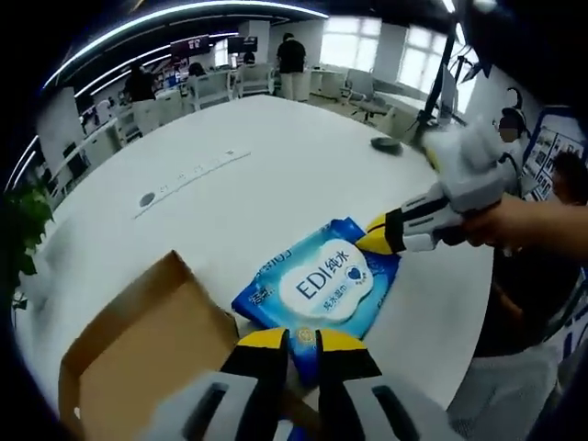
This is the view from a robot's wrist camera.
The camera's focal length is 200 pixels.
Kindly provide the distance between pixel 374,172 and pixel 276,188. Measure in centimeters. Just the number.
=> 21.9
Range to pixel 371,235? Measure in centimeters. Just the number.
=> 21.2
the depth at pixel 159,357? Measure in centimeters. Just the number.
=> 14.1
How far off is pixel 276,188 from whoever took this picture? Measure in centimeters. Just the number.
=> 32.3
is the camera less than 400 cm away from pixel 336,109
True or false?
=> true
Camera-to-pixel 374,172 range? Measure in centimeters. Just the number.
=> 38.4
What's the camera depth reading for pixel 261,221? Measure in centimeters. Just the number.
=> 27.6
